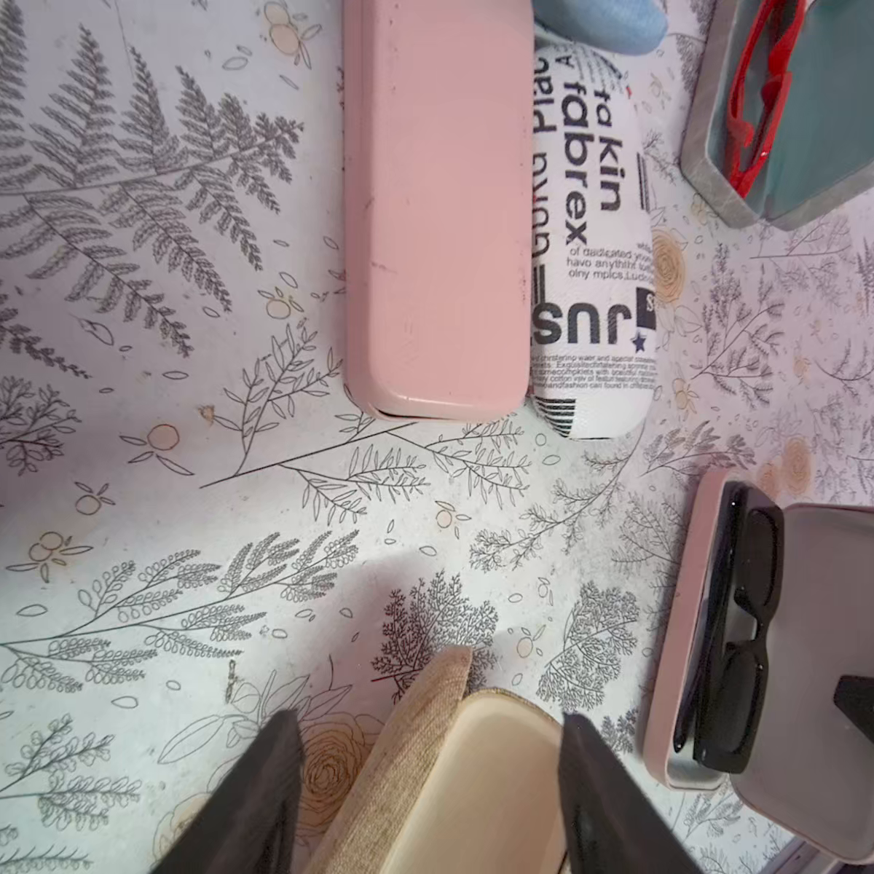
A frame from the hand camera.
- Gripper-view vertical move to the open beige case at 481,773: down
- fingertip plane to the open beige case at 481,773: 0.061 m
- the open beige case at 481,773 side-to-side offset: right by 0.015 m
